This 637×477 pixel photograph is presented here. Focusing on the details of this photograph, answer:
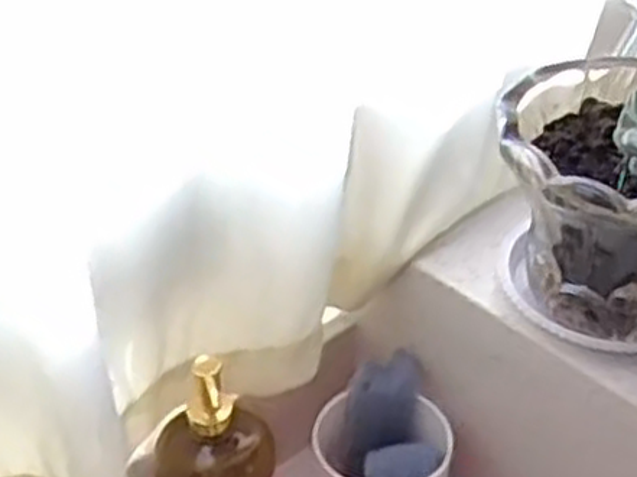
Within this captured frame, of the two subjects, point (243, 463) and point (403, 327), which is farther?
point (403, 327)

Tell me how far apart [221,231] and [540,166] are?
0.196 meters

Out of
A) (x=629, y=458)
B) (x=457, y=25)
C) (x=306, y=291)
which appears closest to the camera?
(x=629, y=458)

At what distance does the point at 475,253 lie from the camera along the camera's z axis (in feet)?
2.204

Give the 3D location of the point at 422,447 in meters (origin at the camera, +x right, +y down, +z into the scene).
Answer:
(0.069, 0.138, 0.681)

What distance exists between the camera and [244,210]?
609mm

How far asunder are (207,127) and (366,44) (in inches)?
24.69

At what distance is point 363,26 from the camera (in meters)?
1.141

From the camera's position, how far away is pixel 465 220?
0.680 m

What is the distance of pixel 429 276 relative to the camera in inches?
26.12

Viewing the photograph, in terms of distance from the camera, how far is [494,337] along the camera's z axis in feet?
2.098

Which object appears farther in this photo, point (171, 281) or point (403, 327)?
point (403, 327)

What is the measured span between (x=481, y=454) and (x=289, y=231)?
0.218m

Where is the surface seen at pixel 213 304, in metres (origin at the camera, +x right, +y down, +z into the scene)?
(-0.065, 0.040, 0.636)

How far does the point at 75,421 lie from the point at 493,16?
748mm

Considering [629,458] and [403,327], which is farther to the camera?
[403,327]

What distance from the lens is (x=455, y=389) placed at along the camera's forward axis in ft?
2.303

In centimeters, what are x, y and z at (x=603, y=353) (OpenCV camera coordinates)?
(16.2, 6.6, 58.4)

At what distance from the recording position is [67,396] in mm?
518

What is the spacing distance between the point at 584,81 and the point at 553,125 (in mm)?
37

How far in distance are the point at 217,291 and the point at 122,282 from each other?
69 mm

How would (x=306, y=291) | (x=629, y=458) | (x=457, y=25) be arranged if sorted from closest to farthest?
(x=629, y=458)
(x=306, y=291)
(x=457, y=25)

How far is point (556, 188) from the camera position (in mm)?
526
